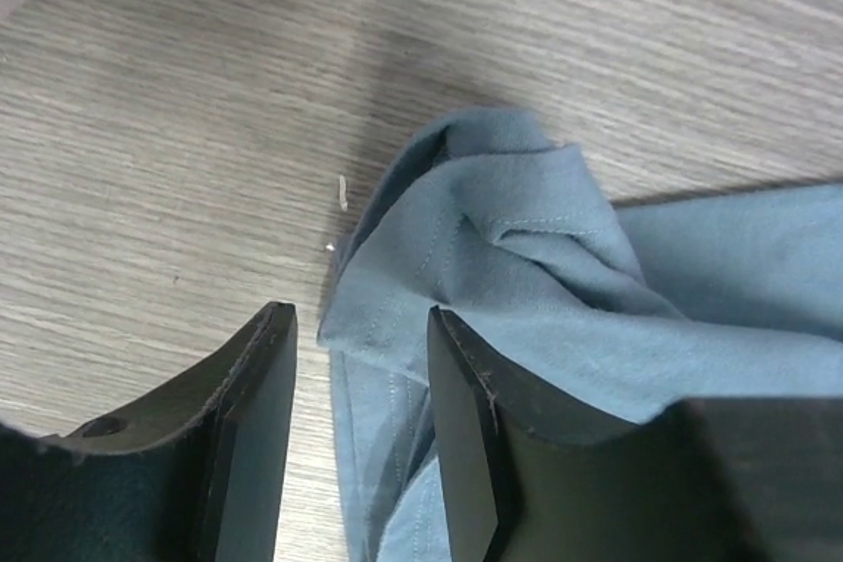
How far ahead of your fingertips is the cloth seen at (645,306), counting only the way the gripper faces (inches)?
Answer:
0.6 in.
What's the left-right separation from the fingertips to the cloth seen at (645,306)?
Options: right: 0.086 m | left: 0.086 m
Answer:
right: 0.086 m
